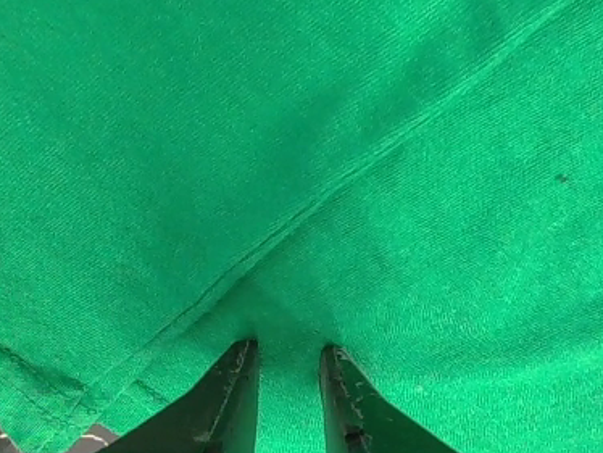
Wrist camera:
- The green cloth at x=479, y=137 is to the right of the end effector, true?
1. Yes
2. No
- 1
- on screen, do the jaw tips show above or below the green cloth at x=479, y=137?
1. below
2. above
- 1
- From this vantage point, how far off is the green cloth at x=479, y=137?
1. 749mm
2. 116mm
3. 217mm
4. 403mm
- 2
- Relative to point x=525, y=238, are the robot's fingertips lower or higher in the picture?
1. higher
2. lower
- 2
